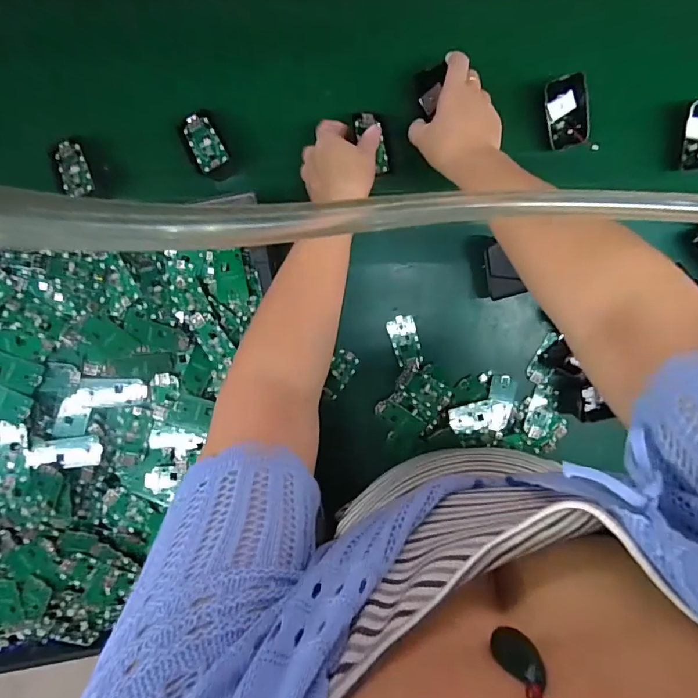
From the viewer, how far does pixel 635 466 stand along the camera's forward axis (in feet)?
0.738

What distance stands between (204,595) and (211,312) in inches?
12.86

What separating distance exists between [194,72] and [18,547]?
70.8 centimetres

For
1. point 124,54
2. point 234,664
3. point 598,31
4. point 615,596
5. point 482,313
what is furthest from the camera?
point 598,31

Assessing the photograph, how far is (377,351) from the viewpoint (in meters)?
0.536

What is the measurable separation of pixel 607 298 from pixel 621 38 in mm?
1435

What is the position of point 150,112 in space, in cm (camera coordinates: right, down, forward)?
(-30.0, -35.7, 68.2)

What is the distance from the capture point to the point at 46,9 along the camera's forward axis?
0.537 meters

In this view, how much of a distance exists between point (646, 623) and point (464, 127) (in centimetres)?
38.9

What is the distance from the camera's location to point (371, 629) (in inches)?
7.81

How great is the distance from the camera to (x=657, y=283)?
257 millimetres

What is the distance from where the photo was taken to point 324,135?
429 millimetres

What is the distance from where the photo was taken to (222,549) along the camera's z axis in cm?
21.8

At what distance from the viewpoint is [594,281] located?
28.2cm

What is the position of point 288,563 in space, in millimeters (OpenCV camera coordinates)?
(-31, 109, 229)

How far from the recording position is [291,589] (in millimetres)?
215

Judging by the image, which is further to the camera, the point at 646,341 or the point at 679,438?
the point at 646,341

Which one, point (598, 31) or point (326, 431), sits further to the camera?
point (598, 31)

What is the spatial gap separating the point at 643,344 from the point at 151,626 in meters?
0.282

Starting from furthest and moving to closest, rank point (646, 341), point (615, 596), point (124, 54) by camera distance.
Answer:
point (124, 54) > point (646, 341) > point (615, 596)

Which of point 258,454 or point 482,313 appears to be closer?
point 258,454

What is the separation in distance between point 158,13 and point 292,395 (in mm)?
664

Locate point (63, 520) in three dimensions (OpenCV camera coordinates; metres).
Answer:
(-0.305, 0.183, 0.482)
